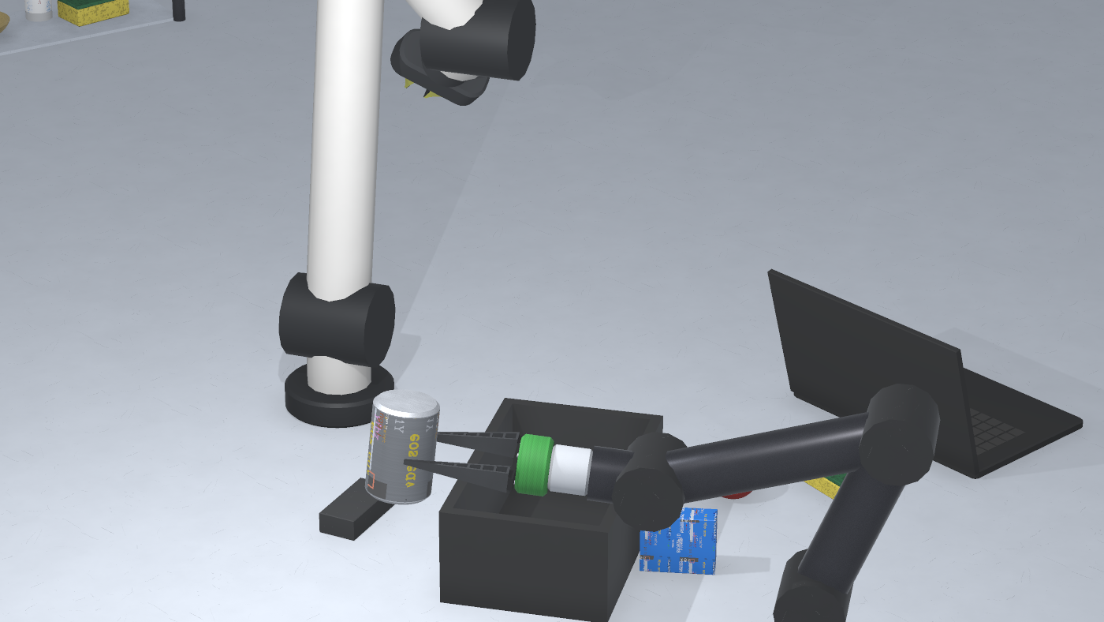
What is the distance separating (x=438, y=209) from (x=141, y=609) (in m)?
1.21

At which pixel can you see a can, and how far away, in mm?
(398,441), 3400 mm

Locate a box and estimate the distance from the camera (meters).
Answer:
(682, 545), 3.680 meters

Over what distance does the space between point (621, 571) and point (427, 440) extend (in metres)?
0.35

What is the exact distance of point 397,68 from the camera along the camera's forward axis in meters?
4.10

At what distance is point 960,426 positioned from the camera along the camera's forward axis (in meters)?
3.87

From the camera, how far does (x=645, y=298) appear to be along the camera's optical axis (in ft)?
14.41

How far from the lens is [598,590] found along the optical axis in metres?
3.58

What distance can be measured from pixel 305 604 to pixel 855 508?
69.2 cm

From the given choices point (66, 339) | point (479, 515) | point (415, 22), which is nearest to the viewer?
point (479, 515)

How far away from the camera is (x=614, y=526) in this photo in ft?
11.73

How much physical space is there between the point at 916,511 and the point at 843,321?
0.27 m

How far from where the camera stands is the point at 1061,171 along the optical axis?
15.799 feet

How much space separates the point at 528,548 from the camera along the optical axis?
140.76 inches

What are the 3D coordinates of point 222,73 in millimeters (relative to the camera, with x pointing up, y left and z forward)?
(396, 549, 5195)

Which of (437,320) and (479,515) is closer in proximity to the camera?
(479,515)

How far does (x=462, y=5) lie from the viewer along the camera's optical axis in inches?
154.62

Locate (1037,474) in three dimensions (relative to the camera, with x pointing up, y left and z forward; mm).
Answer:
(-206, -611, 3922)

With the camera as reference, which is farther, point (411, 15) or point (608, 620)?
point (411, 15)
